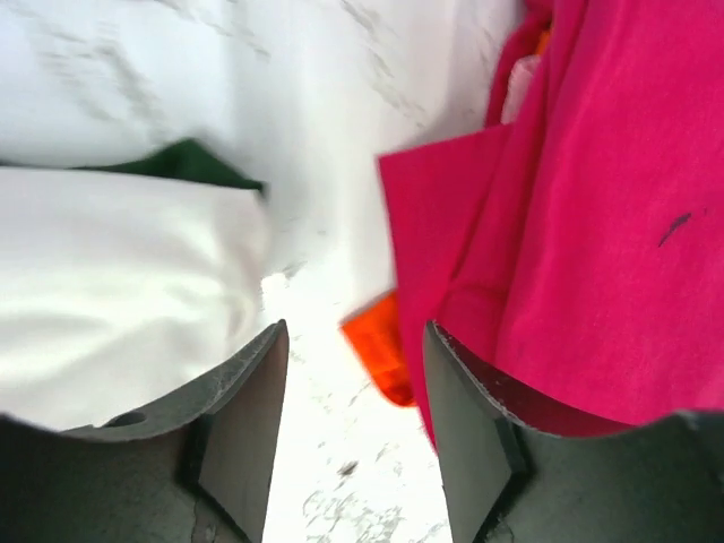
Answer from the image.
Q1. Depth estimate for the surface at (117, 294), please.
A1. About 6.1 inches

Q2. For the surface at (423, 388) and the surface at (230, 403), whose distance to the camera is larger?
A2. The surface at (423, 388)

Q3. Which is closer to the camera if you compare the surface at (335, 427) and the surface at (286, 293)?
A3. The surface at (286, 293)

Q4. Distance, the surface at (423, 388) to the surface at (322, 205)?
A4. About 4.1 inches

